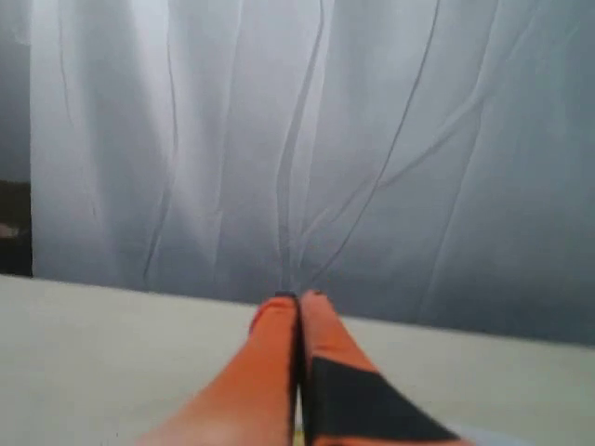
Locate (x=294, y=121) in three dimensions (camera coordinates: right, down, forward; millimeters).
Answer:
(-3, -131, 740)

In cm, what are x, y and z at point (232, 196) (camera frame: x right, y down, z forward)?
(-10.9, -1.0, 78.5)

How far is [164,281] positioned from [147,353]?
0.259m

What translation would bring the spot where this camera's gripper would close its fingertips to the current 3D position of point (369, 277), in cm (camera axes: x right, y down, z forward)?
(13.5, 10.8, 73.2)

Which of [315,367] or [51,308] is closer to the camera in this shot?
[315,367]

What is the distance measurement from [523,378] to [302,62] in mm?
576

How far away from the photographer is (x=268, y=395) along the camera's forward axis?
7.2 cm

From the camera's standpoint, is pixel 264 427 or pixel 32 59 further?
pixel 32 59

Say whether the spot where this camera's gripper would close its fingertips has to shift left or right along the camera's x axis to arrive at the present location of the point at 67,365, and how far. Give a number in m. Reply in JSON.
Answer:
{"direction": "left", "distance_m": 0.271}

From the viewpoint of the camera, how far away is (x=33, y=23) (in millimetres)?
667

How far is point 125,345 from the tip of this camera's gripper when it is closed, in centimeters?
54.3

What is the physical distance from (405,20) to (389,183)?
10.12 inches

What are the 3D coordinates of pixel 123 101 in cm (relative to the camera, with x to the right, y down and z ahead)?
(-26.7, -15.5, 71.0)

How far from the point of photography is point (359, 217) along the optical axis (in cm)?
80.7

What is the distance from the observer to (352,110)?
28.97 inches

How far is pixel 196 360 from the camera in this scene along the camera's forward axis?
1.930 ft

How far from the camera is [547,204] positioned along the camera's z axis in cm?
79.5

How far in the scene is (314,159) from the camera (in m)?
0.767

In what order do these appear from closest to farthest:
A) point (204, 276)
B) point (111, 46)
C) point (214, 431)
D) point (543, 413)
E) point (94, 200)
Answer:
point (214, 431), point (543, 413), point (111, 46), point (94, 200), point (204, 276)

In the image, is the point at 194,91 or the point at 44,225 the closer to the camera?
the point at 194,91

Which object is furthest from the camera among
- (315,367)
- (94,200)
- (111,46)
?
(94,200)

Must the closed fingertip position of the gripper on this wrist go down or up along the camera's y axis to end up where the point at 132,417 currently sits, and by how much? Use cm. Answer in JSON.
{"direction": "down", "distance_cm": 19.8}

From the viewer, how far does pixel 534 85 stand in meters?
0.722

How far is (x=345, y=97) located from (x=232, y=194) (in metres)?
0.249

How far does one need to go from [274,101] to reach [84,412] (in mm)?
488

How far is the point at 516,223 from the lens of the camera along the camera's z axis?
0.808 metres

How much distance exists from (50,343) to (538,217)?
2.546 ft
